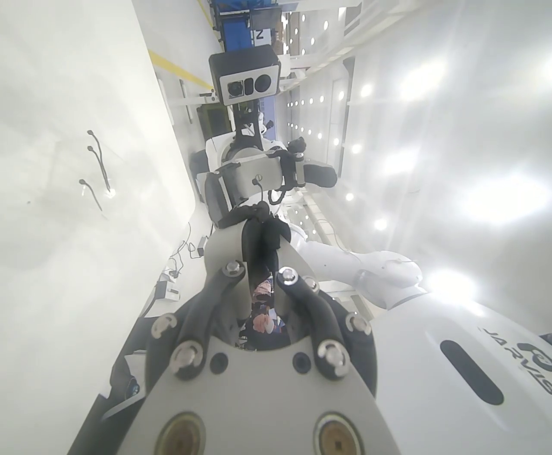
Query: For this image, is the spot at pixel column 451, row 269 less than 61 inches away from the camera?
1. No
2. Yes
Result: 1.
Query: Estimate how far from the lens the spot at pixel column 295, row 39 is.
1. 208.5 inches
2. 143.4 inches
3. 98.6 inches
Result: 1.
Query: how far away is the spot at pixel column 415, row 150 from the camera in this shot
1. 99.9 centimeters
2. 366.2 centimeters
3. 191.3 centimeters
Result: 2.
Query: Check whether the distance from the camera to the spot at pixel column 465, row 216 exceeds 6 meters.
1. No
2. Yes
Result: 1.
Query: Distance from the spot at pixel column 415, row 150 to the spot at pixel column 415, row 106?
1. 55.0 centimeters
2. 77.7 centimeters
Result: 2.
